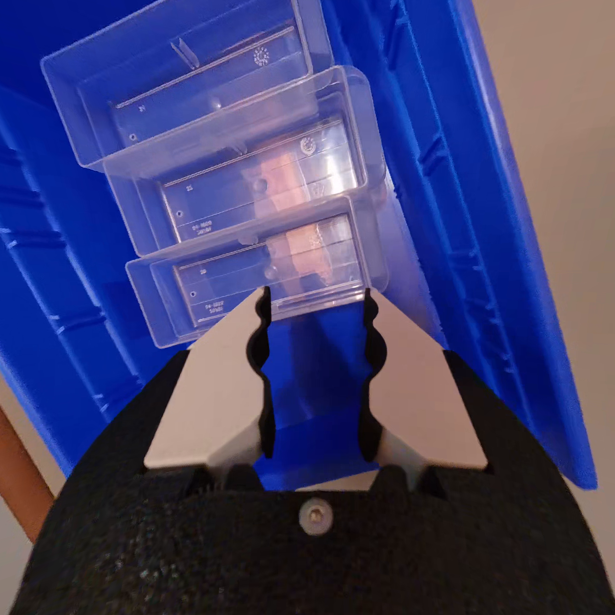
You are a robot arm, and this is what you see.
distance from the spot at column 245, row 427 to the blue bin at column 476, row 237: 107 millimeters.
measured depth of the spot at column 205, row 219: 205 millimeters.
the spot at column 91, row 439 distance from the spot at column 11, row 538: 262 millimeters.
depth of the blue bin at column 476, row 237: 110 millimeters.
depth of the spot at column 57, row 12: 152 millimeters.
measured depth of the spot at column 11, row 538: 274 millimeters.
